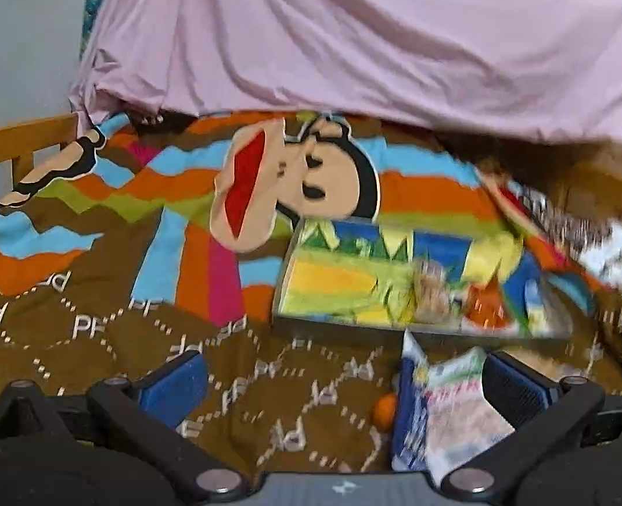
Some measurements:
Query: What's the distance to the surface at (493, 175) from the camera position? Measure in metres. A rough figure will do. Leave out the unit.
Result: 0.83
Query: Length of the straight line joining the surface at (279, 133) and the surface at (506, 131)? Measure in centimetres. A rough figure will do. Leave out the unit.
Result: 47
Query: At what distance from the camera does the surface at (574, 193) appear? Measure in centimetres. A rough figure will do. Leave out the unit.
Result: 84
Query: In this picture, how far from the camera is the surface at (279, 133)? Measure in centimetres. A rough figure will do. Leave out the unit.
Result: 77
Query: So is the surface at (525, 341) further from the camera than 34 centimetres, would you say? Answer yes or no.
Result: yes
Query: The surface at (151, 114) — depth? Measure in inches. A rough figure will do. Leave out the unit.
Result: 34
